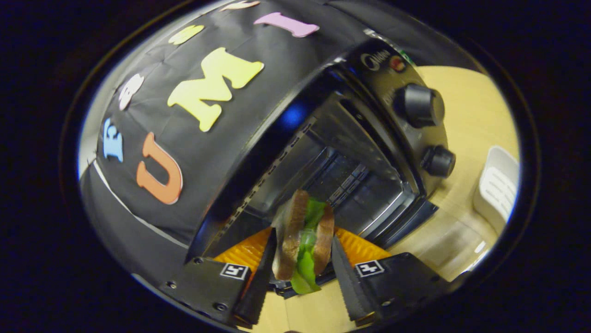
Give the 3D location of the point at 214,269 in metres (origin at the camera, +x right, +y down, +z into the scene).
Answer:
(-0.045, 0.063, 0.053)

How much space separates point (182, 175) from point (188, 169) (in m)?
0.05

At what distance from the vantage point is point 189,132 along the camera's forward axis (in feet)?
1.36

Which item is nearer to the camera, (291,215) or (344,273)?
(344,273)

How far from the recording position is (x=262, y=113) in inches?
17.51

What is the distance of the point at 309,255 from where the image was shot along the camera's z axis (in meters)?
0.10

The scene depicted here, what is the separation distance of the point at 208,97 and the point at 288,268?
57.8 centimetres

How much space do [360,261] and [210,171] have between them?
0.54 metres

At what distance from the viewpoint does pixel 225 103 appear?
16.36 inches

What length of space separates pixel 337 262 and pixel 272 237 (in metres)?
0.06

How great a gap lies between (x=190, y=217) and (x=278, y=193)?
45.8cm

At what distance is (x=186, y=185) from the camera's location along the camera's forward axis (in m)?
0.47

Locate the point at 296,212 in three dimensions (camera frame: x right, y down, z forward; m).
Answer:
(0.000, 0.038, 0.112)

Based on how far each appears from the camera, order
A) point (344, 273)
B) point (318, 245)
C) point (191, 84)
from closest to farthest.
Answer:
point (344, 273) < point (318, 245) < point (191, 84)

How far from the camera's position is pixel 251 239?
105mm

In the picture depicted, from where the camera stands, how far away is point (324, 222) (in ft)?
0.37

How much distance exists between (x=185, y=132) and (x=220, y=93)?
20.5 centimetres

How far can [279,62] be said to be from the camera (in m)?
0.39

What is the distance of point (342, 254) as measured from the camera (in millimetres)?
80

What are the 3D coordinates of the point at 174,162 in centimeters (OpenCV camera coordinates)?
(-48.1, -3.3, 42.8)

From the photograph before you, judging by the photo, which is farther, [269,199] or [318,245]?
[269,199]

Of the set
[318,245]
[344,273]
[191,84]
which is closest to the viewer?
[344,273]
